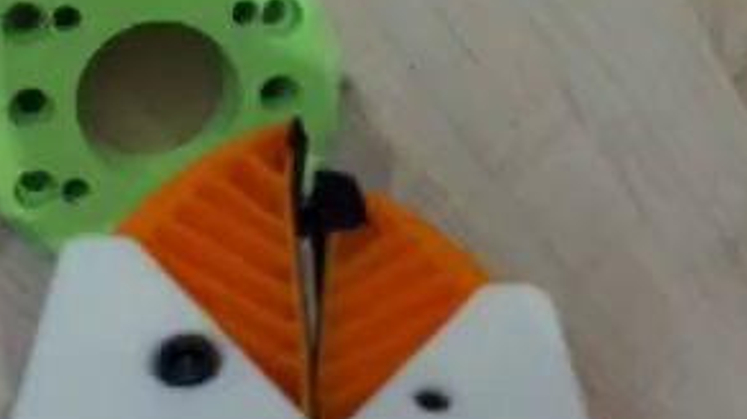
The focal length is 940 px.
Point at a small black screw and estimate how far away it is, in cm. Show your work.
Pixel: (190, 356)
Edges: (154, 360), (221, 360)
Span in the image = 221 − 154 = 67 px
Real span ≈ 1.0 cm
Distance = focal length × real span / span in the image = 940 × 1.0 / 67 = 14.0 cm
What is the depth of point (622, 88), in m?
0.28
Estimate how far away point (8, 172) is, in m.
0.21
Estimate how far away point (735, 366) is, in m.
0.32
